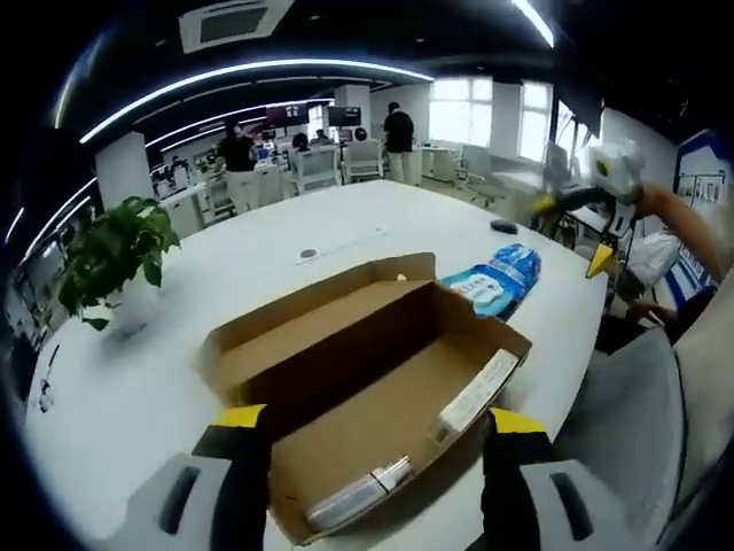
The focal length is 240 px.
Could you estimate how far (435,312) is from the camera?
33.2cm

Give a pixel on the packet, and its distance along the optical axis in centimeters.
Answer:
[496, 279], 41.5 centimeters

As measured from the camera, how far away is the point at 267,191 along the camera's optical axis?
99.03 inches

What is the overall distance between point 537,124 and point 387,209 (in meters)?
4.152

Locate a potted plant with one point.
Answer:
(115, 255)

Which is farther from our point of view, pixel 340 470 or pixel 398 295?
pixel 398 295

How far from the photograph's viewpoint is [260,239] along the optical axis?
2.140 feet

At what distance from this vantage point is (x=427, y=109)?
3.957 metres

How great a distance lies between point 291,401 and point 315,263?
1.142 feet

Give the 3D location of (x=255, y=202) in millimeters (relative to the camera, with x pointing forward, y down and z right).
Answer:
(2384, -1123, -1431)

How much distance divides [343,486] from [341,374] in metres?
0.130

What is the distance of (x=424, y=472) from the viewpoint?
0.668 feet

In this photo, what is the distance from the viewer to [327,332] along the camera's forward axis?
0.252 m

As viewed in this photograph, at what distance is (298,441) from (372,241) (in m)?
0.491

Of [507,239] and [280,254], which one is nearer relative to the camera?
[280,254]

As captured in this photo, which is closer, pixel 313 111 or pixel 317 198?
pixel 317 198

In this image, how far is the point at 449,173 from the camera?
12.986ft

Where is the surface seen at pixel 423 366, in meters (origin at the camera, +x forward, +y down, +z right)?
(0.309, 0.090, 0.060)

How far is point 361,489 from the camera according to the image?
16.8 centimetres
